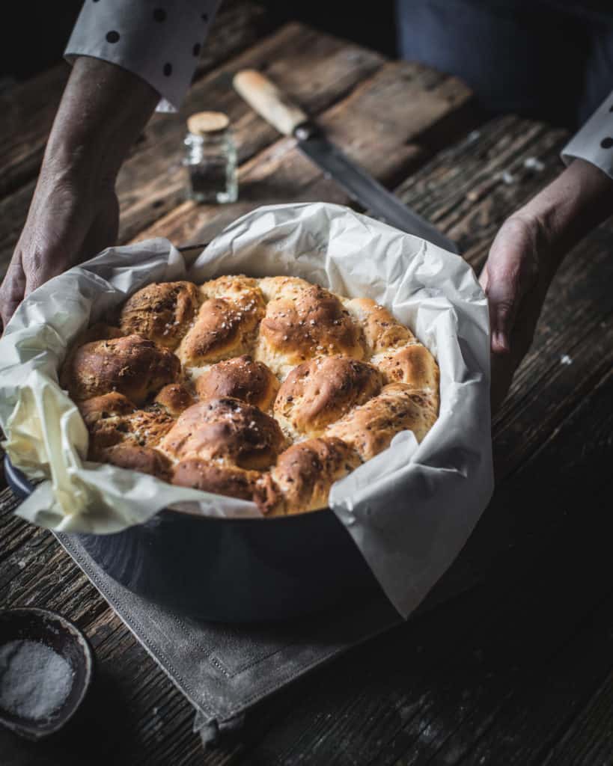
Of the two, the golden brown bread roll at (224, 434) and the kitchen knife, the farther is the kitchen knife.
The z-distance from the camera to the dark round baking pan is 63.6 cm.
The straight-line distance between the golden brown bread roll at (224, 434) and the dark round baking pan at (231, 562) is 7.4 cm.
